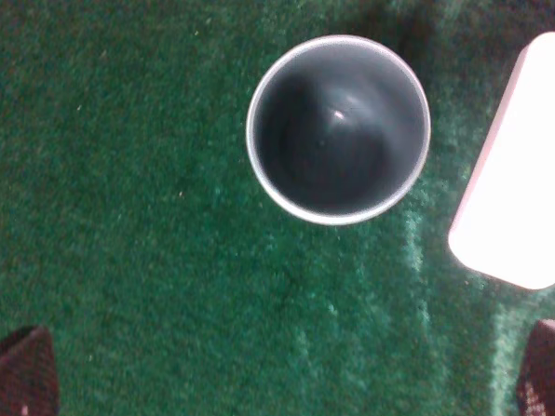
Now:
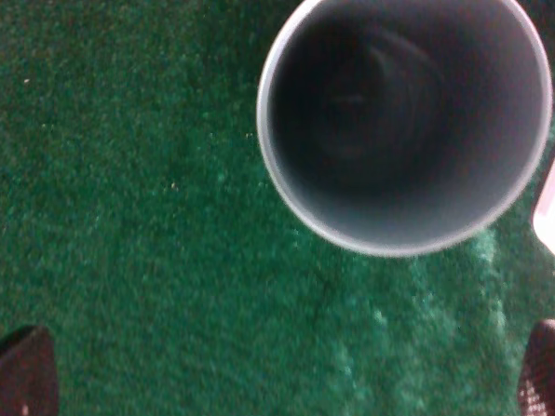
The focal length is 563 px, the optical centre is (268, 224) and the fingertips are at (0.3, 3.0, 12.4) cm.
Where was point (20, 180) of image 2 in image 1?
[64, 182]
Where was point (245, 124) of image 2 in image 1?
[239, 152]
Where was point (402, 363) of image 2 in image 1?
[348, 348]
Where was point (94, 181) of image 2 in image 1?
[120, 187]
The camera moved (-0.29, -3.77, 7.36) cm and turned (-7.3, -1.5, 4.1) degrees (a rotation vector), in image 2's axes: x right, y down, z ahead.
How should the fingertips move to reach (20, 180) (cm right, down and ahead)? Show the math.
In image 1: (64, 182)
Lens distortion: small
Corrected for the turn = (64, 182) rotated by (7.3, 1.5, -4.1) degrees = (72, 124)
Shift in y = 124 - 180 = -56 px
Pixels from centre = 124 - 224 = -100 px
Depth = (focal length * move down - pixels from centre * move ahead) / shift = (563 * (-3.77) - (-100) * 7.36) / (-56) = (-2122.51 - (-736)) / (-56) = -1386.51 / (-56) = 24.8 cm
Right of the camera = (x - centre x) * depth / focal length = (20 - 268) * 24.8 / 563 = -10.9 cm
Down from the camera = (y - centre y) * depth / focal length = (180 - 224) * 24.8 / 563 = -1.9 cm
From the fingertips = (right, down, depth) - fingertips = (-10.9, -1.9, 24.8) - (0.3, 3.0, 12.4) = (-11.2, -4.9, 12.4) cm
Would closing now pinch that exact spot? no
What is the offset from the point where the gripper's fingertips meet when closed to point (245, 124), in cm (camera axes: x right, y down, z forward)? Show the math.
In image 1: (239, 152)
Lens distortion: small
Corrected for the turn = (239, 152) rotated by (7.3, 1.5, -4.1) degrees = (245, 79)
Shift in y = 79 - 124 = -45 px
Pixels from centre = 79 - 224 = -145 px
Depth = (focal length * move down - pixels from centre * move ahead) / shift = (563 * (-3.77) - (-145) * 7.36) / (-45) = (-2122.51 - (-1067.2)) / (-45) = -1055.31 / (-45) = 23.5 cm
Right of the camera = (x - centre x) * depth / focal length = (245 - 268) * 23.5 / 563 = -1.0 cm
Down from the camera = (y - centre y) * depth / focal length = (124 - 224) * 23.5 / 563 = -4.2 cm
From the fingertips = (right, down, depth) - fingertips = (-1.0, -4.2, 23.5) - (0.3, 3.0, 12.4) = (-1.3, -7.2, 11.1) cm
Would closing now pinch that exact spot? no
